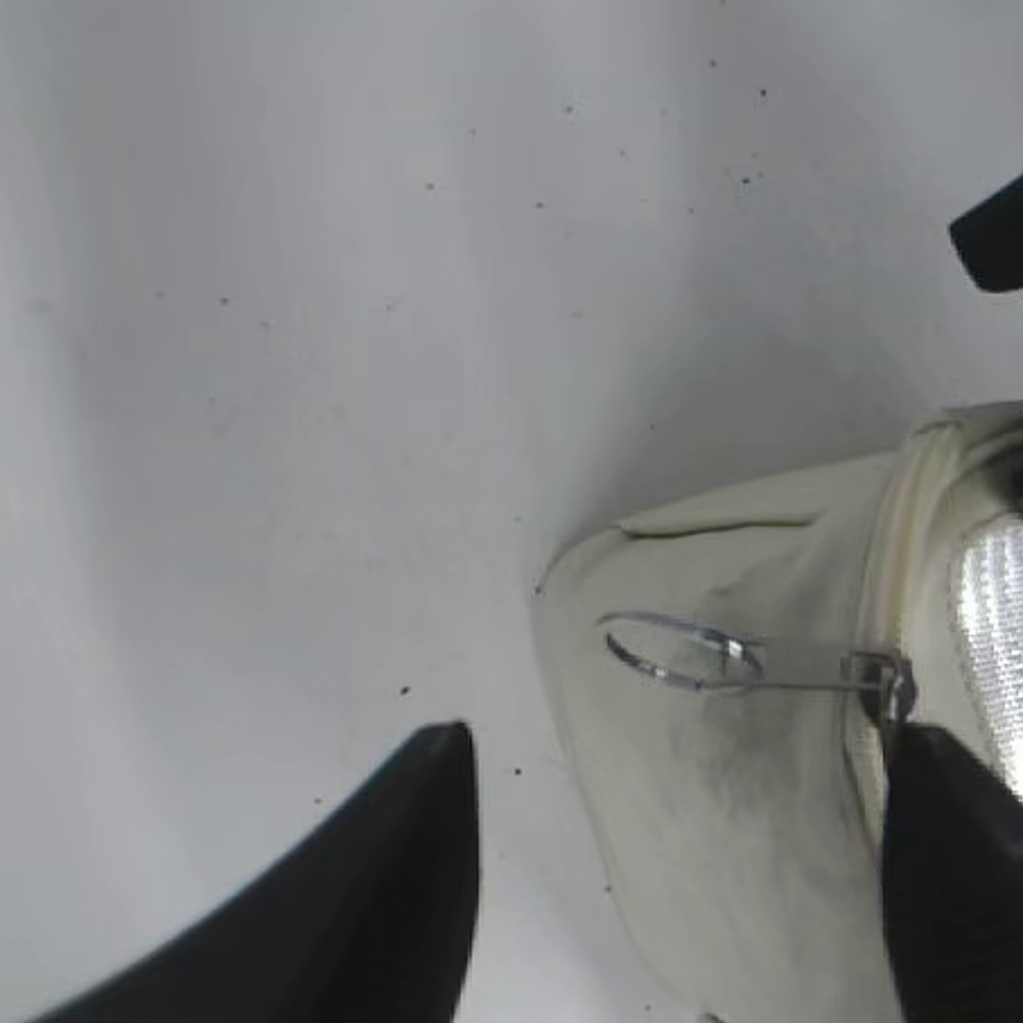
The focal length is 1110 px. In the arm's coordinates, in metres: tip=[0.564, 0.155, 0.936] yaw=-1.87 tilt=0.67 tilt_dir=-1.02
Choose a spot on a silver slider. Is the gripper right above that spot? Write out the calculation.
Silver slider: at (886, 683)
Spot straight below the gripper: (350, 723)
Gap right in the picture ≈ 0.052 m
Gap up in the picture ≈ 0.014 m
Picture right, in the arm's axes = (cos(yaw), sin(yaw)) = (cos(-1.87), sin(-1.87)) = (-0.295, -0.956)
Picture up, in the arm's axes = (-sin(yaw), cos(yaw)) = (0.956, -0.295)
Move = gap right · picture right + gap up · picture up = 0.052 · (-0.295, -0.956) + 0.014 · (0.956, -0.295) = (-0.002, -0.054) m
Goal = tip + move = (0.564, 0.155) + (-0.002, -0.054) = (0.562, 0.101) m
Length of the move = √((-0.002)² + (-0.054)²) = 0.054 m
Lined up (within 0.02 m)? 0.054 ≥ 0.02, so no
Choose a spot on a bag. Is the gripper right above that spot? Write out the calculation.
Bag: at (680, 755)
Spot straight below the gripper: (350, 723)
Gap right in the picture ≈ 0.049 m
Gap up in the picture ≈ -0.003 m
Picture right, in the arm's axes = (cos(yaw), sin(yaw)) = (cos(-1.87), sin(-1.87)) = (-0.295, -0.956)
Picture up, in the arm's axes = (-sin(yaw), cos(yaw)) = (0.956, -0.295)
Move = gap right · picture right + gap up · picture up = 0.049 · (-0.295, -0.956) + (-0.003) · (0.956, -0.295) = (-0.017, -0.046) m
Goal = tip + move = (0.564, 0.155) + (-0.017, -0.046) = (0.547, 0.109) m
Length of the move = √((-0.017)² + (-0.046)²) = 0.049 m
Lined up (within 0.02 m)? 0.049 ≥ 0.02, so no
